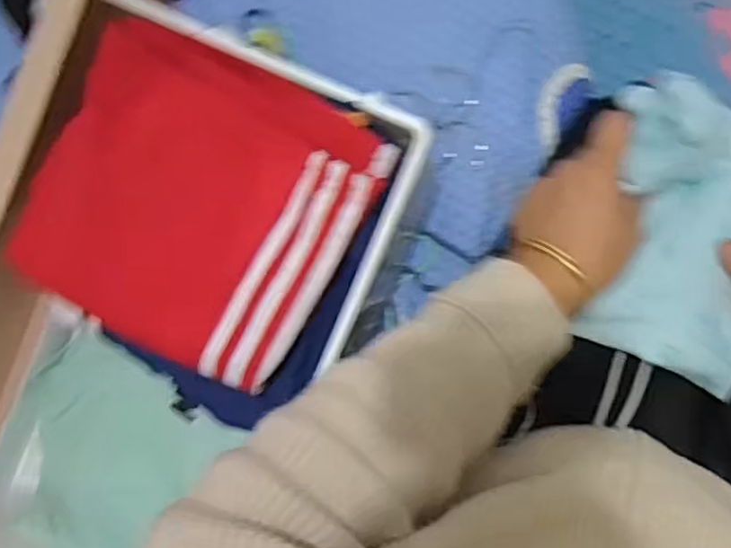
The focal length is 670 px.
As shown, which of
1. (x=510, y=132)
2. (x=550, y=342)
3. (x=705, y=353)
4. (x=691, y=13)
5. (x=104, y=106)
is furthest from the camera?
(x=691, y=13)

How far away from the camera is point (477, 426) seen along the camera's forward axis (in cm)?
35.8

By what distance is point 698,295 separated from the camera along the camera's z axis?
1.406 ft

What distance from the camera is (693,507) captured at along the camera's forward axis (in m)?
0.350

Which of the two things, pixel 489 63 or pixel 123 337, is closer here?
pixel 123 337

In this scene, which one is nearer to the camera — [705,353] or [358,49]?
[705,353]

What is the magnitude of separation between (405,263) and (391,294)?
2.8 cm

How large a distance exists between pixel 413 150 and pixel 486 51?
17.3 cm

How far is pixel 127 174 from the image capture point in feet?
1.612

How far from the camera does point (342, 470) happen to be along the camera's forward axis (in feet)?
1.060

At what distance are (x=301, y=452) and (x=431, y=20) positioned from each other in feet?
1.293

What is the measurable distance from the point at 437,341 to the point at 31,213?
12.15 inches

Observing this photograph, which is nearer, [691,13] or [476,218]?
[476,218]

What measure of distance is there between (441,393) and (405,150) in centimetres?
16.9

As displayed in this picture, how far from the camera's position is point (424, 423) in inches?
13.55

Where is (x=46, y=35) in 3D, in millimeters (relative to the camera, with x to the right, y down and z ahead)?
(-214, -160, 490)

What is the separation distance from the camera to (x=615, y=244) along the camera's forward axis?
0.388 m

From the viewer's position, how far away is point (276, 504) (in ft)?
1.014

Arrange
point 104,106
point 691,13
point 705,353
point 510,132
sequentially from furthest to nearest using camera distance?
point 691,13 > point 510,132 > point 104,106 > point 705,353

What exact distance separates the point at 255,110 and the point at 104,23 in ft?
0.379

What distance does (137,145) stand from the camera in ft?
1.610

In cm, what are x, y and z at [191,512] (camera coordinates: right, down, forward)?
(-7.6, 10.7, 30.3)

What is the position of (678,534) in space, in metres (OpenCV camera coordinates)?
(0.167, 0.139, 0.339)
